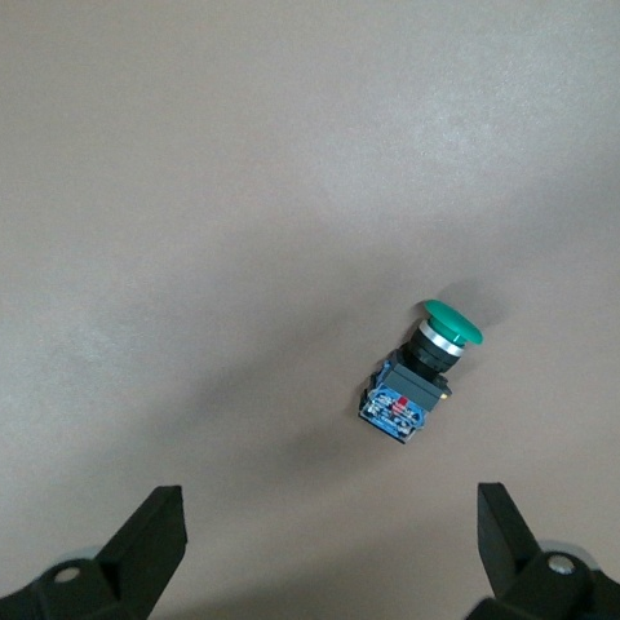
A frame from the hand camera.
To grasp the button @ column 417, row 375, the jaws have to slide right.
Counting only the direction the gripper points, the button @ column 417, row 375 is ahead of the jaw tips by 5 in.
